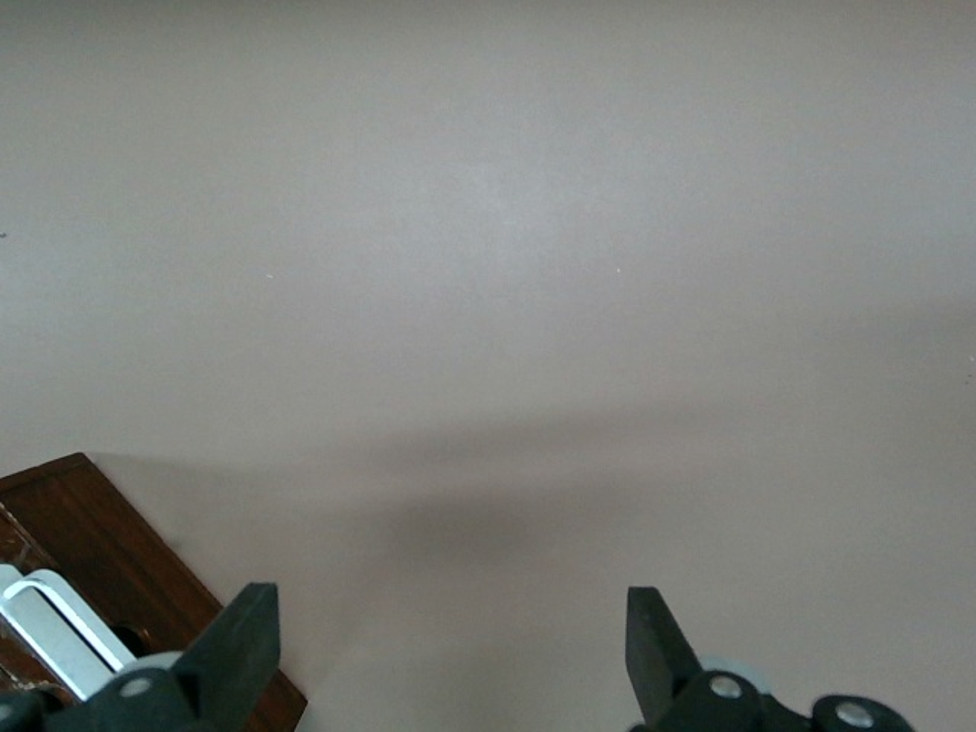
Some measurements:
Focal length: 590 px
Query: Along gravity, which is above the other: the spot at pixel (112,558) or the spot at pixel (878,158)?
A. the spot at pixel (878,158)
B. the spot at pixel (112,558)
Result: B. the spot at pixel (112,558)
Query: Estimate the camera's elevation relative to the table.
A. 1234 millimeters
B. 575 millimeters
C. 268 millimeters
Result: B. 575 millimeters
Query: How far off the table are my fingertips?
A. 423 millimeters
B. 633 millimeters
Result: A. 423 millimeters
